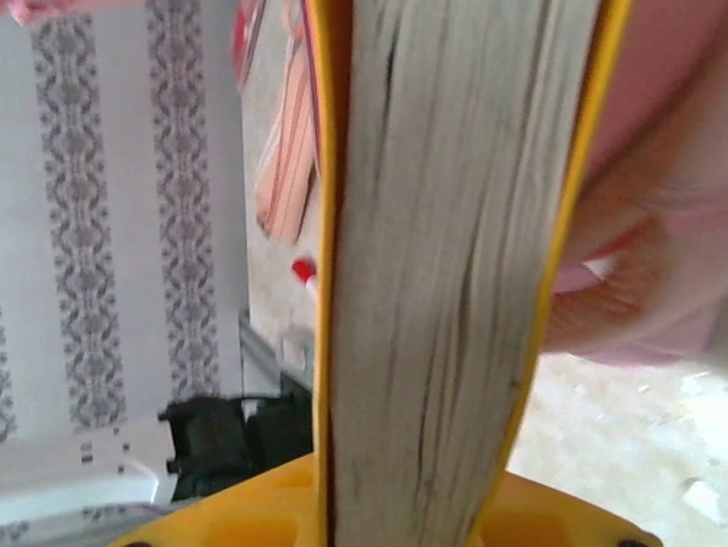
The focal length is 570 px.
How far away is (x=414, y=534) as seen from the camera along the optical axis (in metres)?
0.062

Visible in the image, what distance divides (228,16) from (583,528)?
81.4 cm

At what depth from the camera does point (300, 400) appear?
0.585 meters

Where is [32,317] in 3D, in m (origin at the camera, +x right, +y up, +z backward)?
(-0.421, -0.056, -0.721)

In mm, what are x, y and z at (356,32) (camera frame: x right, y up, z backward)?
(-1, 22, -51)

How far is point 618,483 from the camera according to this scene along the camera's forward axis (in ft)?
0.799

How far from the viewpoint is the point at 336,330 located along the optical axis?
57mm

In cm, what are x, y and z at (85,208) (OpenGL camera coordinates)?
(-35.7, 8.3, -72.6)

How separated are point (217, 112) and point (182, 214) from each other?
5.78 inches

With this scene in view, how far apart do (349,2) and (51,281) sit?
782 mm

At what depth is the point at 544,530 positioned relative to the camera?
6.8 cm

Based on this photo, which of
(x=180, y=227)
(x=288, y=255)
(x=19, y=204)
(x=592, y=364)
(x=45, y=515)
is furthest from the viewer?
(x=180, y=227)

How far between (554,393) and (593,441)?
0.028 metres

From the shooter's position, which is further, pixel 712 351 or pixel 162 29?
pixel 162 29

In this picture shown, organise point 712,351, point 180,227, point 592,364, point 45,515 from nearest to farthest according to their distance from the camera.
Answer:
point 712,351 → point 592,364 → point 45,515 → point 180,227

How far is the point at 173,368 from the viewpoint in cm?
81.4

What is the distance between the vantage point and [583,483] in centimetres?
26.1

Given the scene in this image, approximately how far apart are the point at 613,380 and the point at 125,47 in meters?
0.705

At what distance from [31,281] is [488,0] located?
790mm

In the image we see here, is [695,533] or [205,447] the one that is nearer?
[695,533]

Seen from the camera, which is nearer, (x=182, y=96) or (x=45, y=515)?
(x=45, y=515)

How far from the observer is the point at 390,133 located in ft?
0.173

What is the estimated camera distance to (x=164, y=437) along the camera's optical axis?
48.3 cm
